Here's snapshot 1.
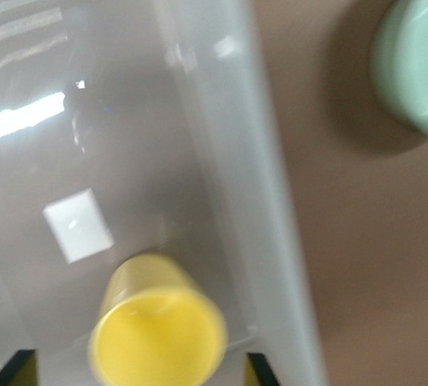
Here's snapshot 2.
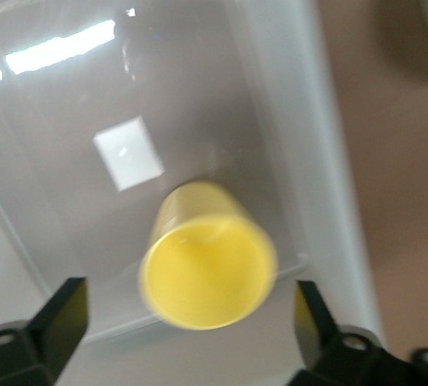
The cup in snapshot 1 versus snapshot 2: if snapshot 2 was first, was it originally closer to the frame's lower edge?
no
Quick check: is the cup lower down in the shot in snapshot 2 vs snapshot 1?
no
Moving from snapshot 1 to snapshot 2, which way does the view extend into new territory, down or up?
down
